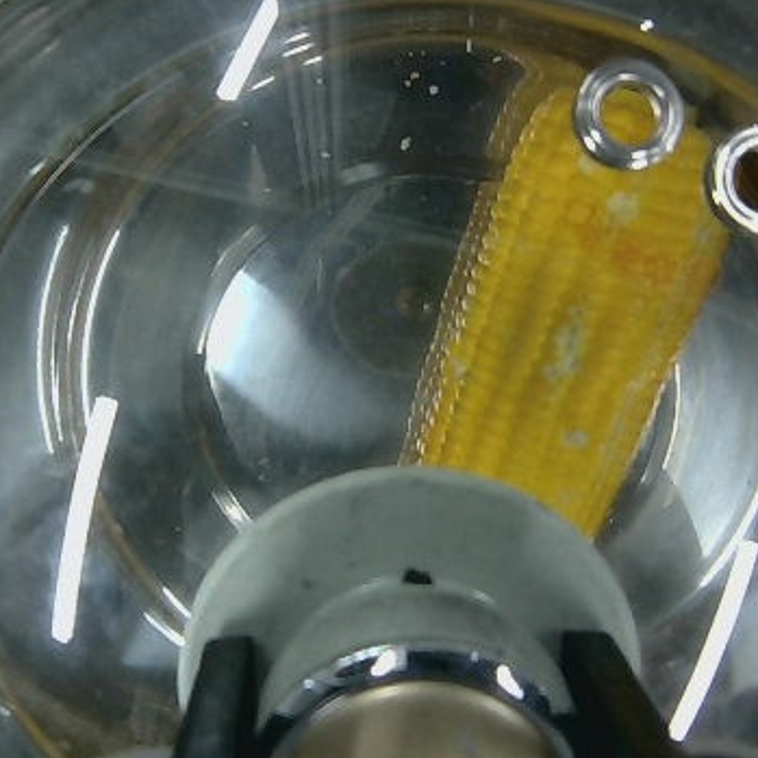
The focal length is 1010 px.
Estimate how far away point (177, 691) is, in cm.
23.8
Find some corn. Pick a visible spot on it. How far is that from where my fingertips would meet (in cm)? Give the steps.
Where the fingertips would meet: at (406, 691), depth ≈ 16.0 cm
Corn: at (585, 268), depth ≈ 21.8 cm
Forward = object depth - fingertip depth = 21.8 - 16.0 = 5.8 cm
Right of the fingertips ≈ 4.3 cm
Down from the fingertips ≈ -7.1 cm
Distance = sqrt(forward^2 + right^2 + down^2) = sqrt(5.8^2 + 4.3^2 + (-7.1)^2) = 10.1 cm
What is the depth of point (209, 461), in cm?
26.7
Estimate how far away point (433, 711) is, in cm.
11.7
